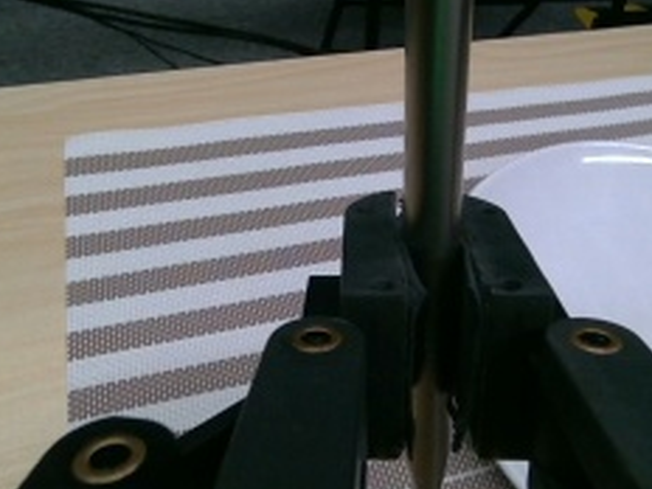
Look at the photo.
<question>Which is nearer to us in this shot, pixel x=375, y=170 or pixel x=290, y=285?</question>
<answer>Pixel x=290, y=285.</answer>
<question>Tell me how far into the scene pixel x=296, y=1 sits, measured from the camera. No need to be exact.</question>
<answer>153 cm.</answer>
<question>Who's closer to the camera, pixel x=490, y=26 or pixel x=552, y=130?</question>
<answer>Pixel x=552, y=130.</answer>
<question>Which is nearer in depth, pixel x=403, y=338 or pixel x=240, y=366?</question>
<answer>Pixel x=403, y=338.</answer>
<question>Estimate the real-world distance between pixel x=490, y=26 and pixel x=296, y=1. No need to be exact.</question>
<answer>49 cm.</answer>
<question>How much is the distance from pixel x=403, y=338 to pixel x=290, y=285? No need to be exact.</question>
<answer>17 cm.</answer>
